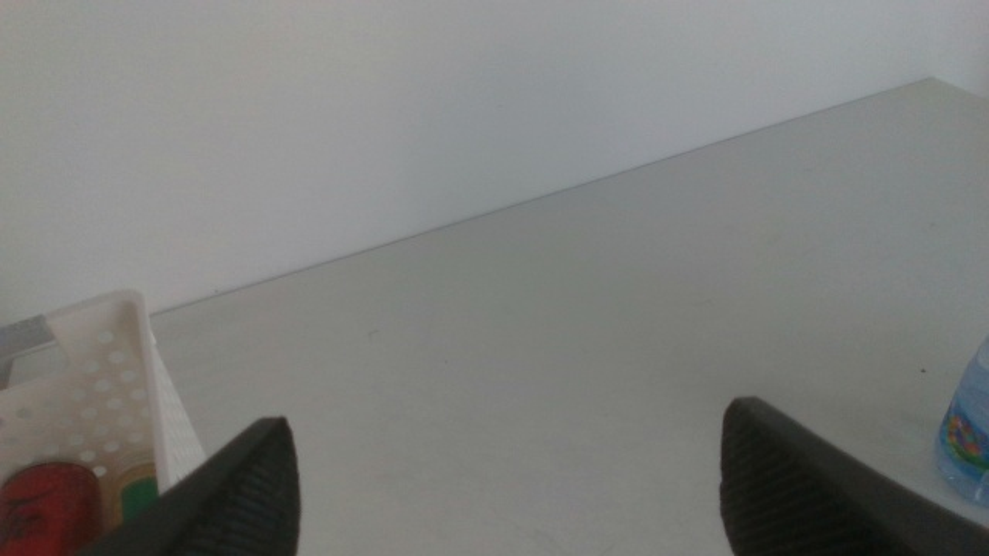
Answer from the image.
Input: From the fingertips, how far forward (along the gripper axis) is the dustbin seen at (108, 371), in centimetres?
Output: The dustbin seen at (108, 371): 28.3 cm.
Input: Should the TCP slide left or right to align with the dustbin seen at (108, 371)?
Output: Going by the photo, left.
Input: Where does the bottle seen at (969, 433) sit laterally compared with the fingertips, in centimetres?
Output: Looks like 25.8 cm to the right.
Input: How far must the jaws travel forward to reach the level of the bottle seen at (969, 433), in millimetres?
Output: That'd be 229 mm.
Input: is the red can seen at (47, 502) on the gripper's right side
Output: No
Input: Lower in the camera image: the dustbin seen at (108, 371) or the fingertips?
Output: The fingertips are lower in the camera image.
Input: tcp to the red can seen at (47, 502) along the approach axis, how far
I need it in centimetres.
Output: Something like 23.8 cm.
